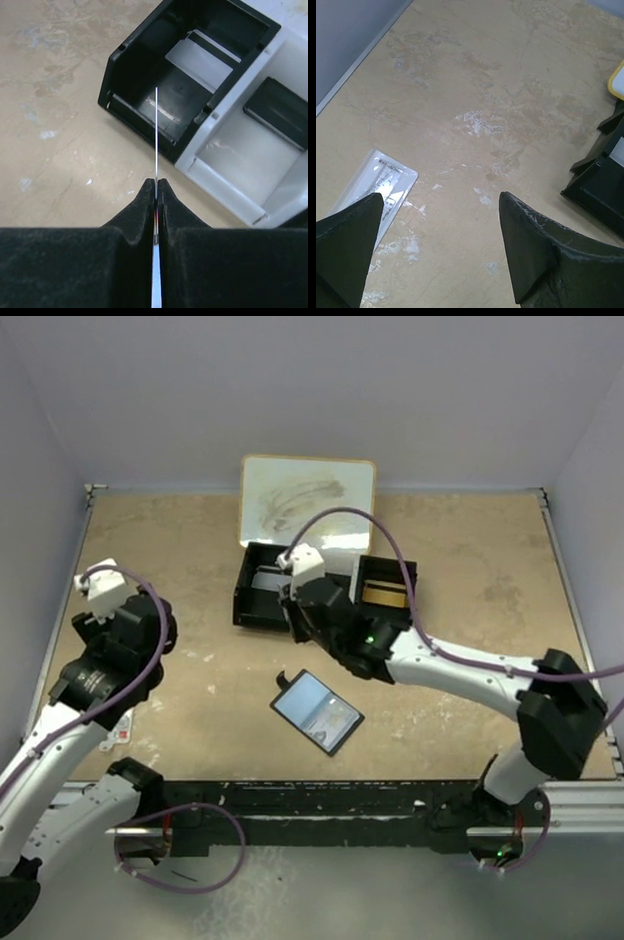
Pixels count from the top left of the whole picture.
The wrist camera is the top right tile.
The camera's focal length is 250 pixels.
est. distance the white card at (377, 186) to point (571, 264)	32.8 cm
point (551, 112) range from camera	42.4 cm
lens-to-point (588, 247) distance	6.9 cm
